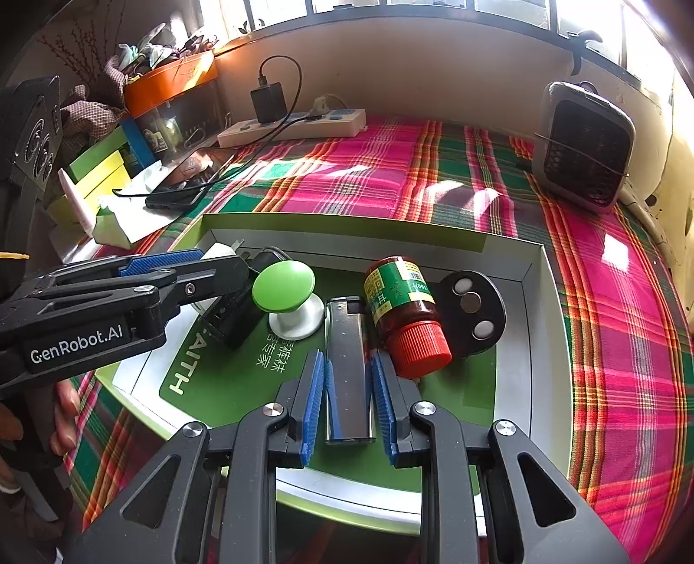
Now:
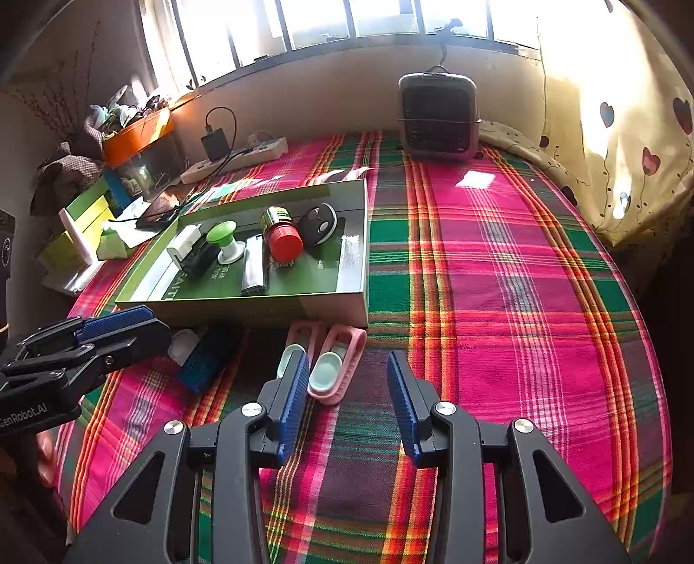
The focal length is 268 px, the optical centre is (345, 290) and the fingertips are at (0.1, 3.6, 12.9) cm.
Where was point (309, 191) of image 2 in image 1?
[446, 236]
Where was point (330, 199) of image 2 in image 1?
[479, 258]
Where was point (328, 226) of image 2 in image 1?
[494, 332]
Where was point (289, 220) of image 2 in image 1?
[432, 305]
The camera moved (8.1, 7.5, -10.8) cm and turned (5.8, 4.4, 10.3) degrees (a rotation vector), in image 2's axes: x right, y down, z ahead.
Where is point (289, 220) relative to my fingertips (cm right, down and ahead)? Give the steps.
In image 1: (432, 305)
Lens distortion: small
Without the rotation = (432, 305) rotated by (-5.8, -4.4, -10.3) degrees = (414, 318)
Shift in x = 414 - 289 = 125 px
Pixels from centre = 414 - 345 = 69 px
Depth = (focal length × move right - pixels from centre × move ahead) / shift = (268 × 8.1 - 69 × (-10.8)) / 125 = (2170.8 - (-745.2)) / 125 = 2916 / 125 = 23.3 cm
Right of the camera ≈ -5.1 cm
Down from the camera ≈ -6.4 cm
Offset = (right, down, depth) - fingertips = (-5.1, -6.4, 23.3) - (0.1, 3.6, 12.9) = (-5.2, -10.0, 10.4) cm
Between the fingers? no
